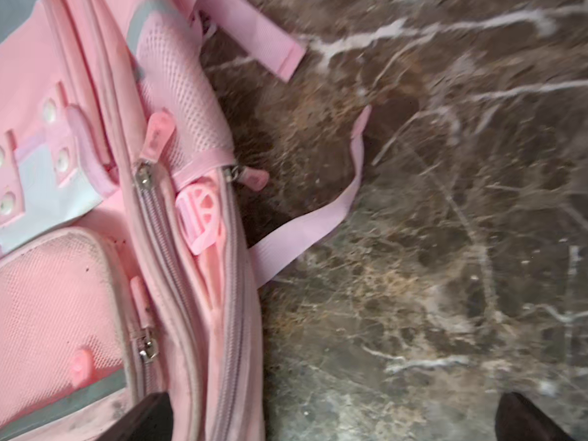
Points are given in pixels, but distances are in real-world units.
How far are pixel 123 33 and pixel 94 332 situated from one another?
162mm

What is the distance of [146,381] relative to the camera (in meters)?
0.189

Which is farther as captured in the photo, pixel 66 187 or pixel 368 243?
pixel 66 187

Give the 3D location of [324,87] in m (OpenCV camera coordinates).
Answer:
(0.022, -0.084, 0.223)

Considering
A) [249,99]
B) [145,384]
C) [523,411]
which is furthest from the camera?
[249,99]

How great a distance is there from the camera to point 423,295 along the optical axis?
0.621ft

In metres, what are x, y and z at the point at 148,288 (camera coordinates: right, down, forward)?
(-0.084, 0.038, 0.206)

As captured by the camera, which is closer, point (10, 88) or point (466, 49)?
point (466, 49)

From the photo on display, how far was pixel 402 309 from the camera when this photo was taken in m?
0.193

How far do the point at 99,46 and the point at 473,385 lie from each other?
291 millimetres

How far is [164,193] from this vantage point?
20.4cm

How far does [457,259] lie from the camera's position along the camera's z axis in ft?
0.604

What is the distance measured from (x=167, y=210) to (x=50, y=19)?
0.142m

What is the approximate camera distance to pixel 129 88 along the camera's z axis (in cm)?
21.5

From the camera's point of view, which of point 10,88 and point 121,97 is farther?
point 10,88

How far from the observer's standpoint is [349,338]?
0.669 feet

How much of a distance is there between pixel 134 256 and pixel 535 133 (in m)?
0.246

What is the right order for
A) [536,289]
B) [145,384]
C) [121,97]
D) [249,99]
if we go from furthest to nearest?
[249,99], [121,97], [145,384], [536,289]

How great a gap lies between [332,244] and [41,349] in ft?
0.613

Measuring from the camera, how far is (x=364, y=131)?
21.1cm

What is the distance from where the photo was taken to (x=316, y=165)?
221 millimetres

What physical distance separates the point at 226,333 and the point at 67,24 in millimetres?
212

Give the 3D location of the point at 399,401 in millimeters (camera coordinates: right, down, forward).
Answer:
(63, 100, 190)
